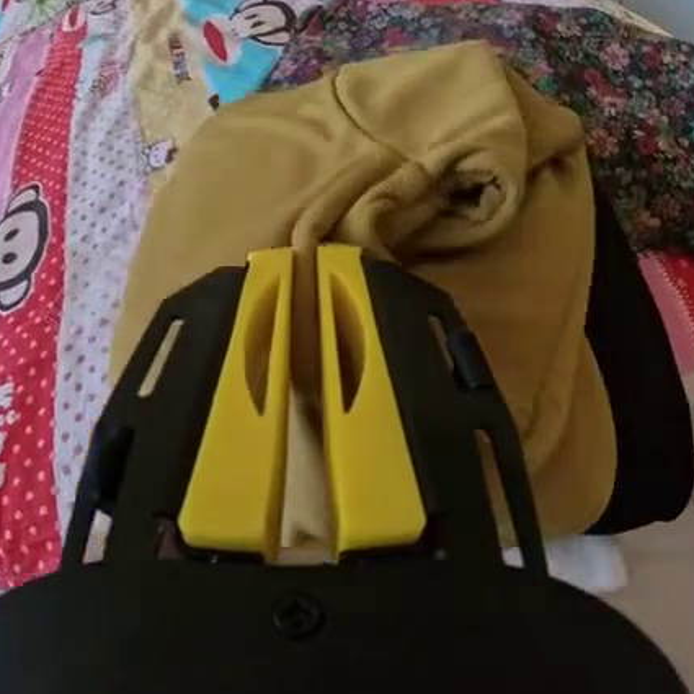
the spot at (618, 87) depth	432mm
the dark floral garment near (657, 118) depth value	407mm
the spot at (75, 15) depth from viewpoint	874mm
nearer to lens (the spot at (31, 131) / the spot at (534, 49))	the spot at (534, 49)
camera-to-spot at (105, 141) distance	620mm
